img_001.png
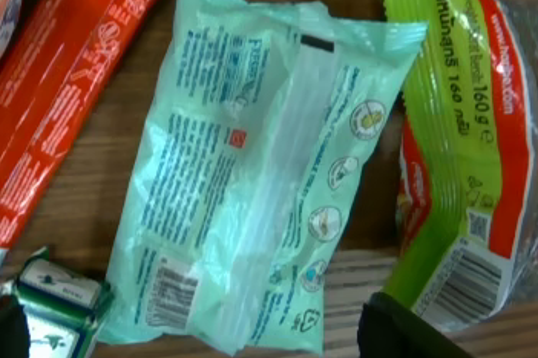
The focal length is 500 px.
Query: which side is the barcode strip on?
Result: left
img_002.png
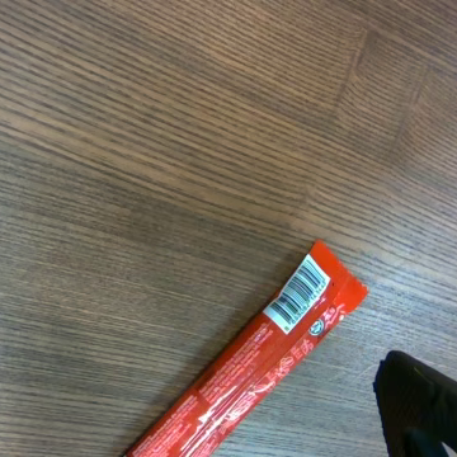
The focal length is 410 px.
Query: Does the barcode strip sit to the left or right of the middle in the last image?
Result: right
